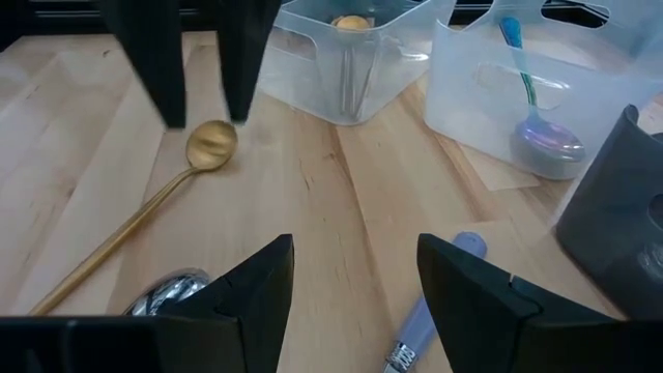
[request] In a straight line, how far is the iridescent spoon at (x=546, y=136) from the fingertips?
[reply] Roughly 7.4 inches.
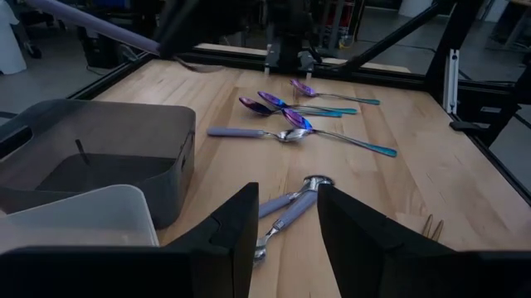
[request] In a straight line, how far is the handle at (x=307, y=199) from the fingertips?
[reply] Roughly 9.3 inches.
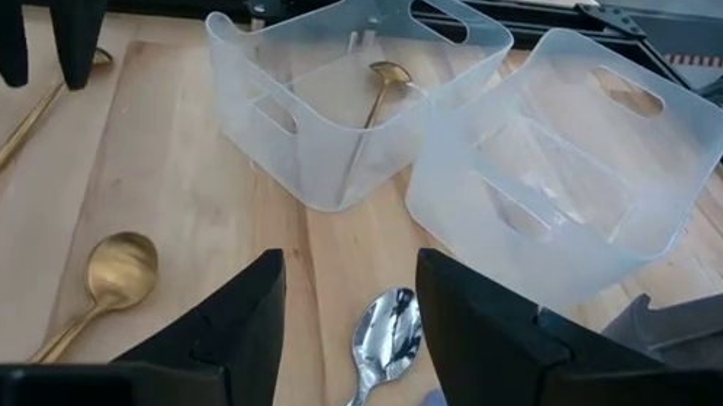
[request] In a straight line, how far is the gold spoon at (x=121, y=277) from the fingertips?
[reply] Roughly 6.7 inches.
